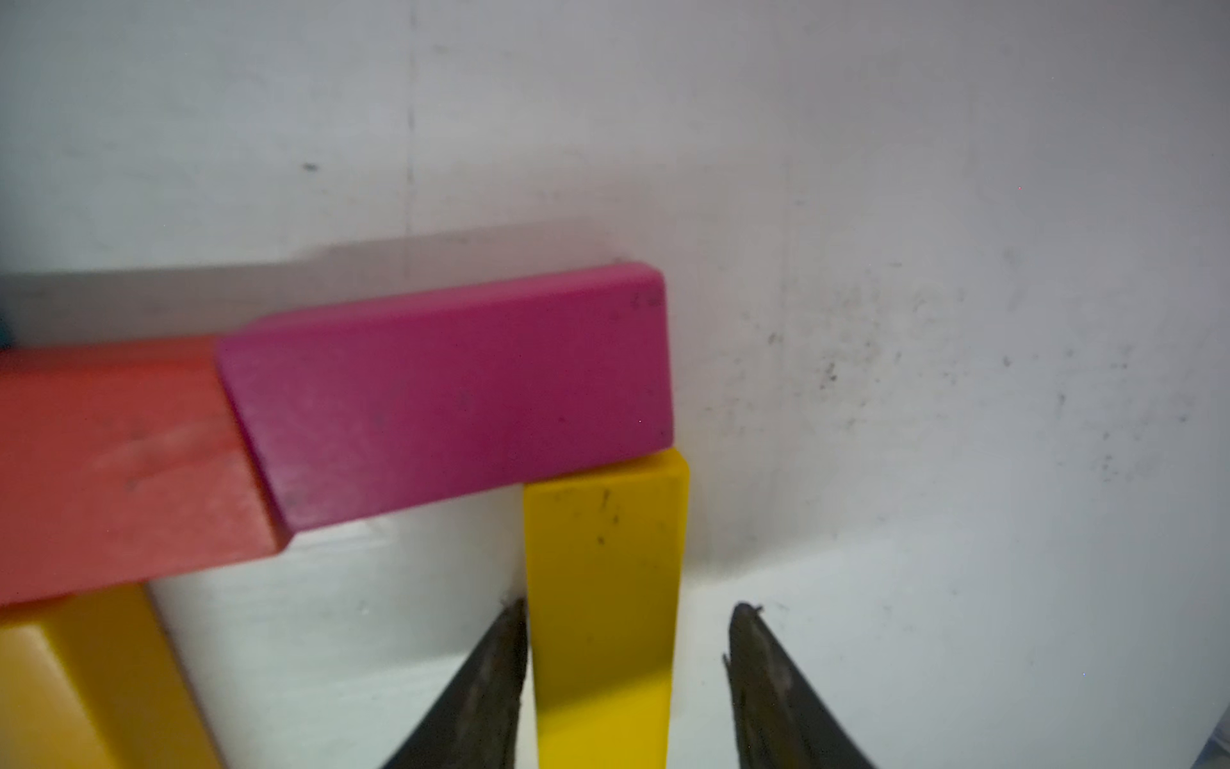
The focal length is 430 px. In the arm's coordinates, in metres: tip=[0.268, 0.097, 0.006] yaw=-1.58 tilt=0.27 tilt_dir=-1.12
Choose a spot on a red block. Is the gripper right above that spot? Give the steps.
Red block: pixel (114, 459)
Going straight down, the gripper lands at: (614, 630)
Gap right in the image ≈ -0.065 m
Gap up in the image ≈ 0.054 m
Image right, in the arm's axes = (cos(yaw), sin(yaw)) = (cos(-1.58), sin(-1.58)) = (-0.009, -1.000)
Image up, in the arm's axes = (-sin(yaw), cos(yaw)) = (1.000, -0.009)
Move = gap right × image right + gap up × image up = -0.065 × (-0.009, -1.000) + 0.054 × (1.000, -0.009) = (0.055, 0.065) m
Goal = tip + move = (0.268, 0.097) + (0.055, 0.065) = (0.323, 0.162) m
Distance to move = √(0.055² + 0.065²) = 0.085 m
Lined up (within 0.02 m)? 0.085 ≥ 0.02, so no
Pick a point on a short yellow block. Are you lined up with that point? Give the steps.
Short yellow block: pixel (603, 565)
Going straight down, the gripper lands at: (614, 630)
Gap right in the image ≈ -0.005 m
Gap up in the image ≈ 0.028 m
Image right, in the arm's axes = (cos(yaw), sin(yaw)) = (cos(-1.58), sin(-1.58)) = (-0.009, -1.000)
Image up, in the arm's axes = (-sin(yaw), cos(yaw)) = (1.000, -0.009)
Move = gap right × image right + gap up × image up = -0.005 × (-0.009, -1.000) + 0.028 × (1.000, -0.009) = (0.028, 0.005) m
Goal = tip + move = (0.268, 0.097) + (0.028, 0.005) = (0.296, 0.102) m
Distance to move = √(0.028² + 0.005²) = 0.028 m
Lined up (within 0.02 m)? 0.028 ≥ 0.02, so no
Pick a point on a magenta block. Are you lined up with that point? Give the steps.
Magenta block: pixel (452, 393)
Going straight down, the gripper lands at: (614, 630)
Gap right in the image ≈ -0.027 m
Gap up in the image ≈ 0.059 m
Image right, in the arm's axes = (cos(yaw), sin(yaw)) = (cos(-1.58), sin(-1.58)) = (-0.009, -1.000)
Image up, in the arm's axes = (-sin(yaw), cos(yaw)) = (1.000, -0.009)
Move = gap right × image right + gap up × image up = -0.027 × (-0.009, -1.000) + 0.059 × (1.000, -0.009) = (0.059, 0.026) m
Goal = tip + move = (0.268, 0.097) + (0.059, 0.026) = (0.327, 0.123) m
Distance to move = √(0.059² + 0.026²) = 0.064 m
Lined up (within 0.02 m)? 0.064 ≥ 0.02, so no
